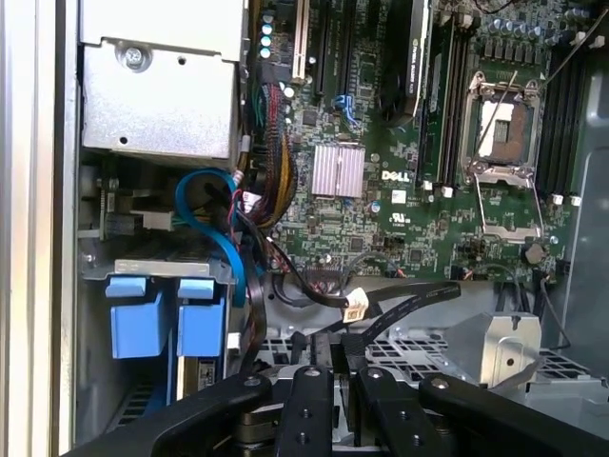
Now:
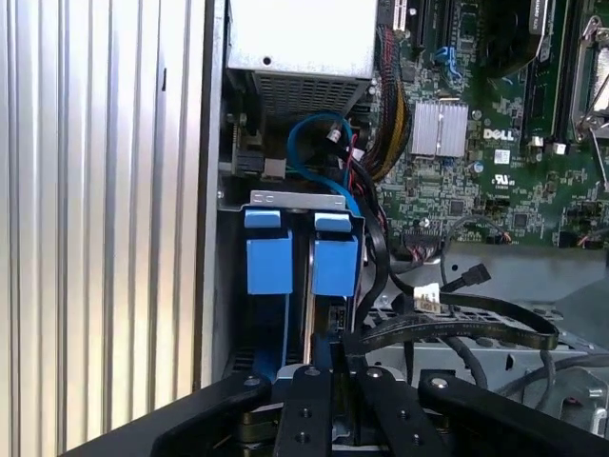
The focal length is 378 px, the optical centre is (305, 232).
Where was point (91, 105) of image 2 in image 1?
out of view
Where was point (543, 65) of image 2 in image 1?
[432, 115]
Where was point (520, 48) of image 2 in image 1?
[400, 107]
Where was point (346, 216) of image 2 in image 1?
[211, 282]
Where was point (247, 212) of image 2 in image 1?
[112, 280]
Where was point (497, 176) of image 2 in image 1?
[394, 215]
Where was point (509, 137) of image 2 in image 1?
[405, 178]
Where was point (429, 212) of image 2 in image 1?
[331, 249]
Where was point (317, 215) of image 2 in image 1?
[182, 282]
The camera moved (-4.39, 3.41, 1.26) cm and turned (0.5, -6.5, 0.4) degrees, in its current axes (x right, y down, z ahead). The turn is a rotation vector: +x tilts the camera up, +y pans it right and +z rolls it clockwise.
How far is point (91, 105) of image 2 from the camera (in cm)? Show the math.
In image 1: out of view, so can't triangulate
Estimated depth ~ 30.7 cm
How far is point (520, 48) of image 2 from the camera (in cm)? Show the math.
In image 1: (400, 107)
Lens distortion: small
Corrected for the turn = (400, 107) rotated by (-0.5, 6.5, -0.4) degrees = (446, 105)
Parallax in x = 446 - 520 = -74 px
Pixels from centre = 446 - 305 = 141 px
Depth = (focal length * move right - pixels from centre * move ahead) / parallax = (378 * (-4.39) - 141 * 1.26) / (-74) = (-1659.42 - 177.66) / (-74) = -1837.08 / (-74) = 24.8 cm
